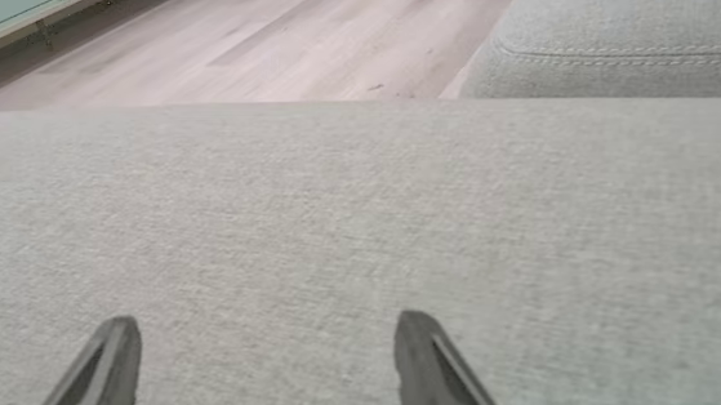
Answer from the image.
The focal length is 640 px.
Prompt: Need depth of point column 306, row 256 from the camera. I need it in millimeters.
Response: 173

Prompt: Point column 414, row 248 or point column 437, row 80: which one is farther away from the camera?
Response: point column 437, row 80

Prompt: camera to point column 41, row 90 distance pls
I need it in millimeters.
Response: 1833

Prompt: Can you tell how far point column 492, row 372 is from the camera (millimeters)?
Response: 126

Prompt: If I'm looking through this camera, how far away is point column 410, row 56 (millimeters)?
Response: 1489

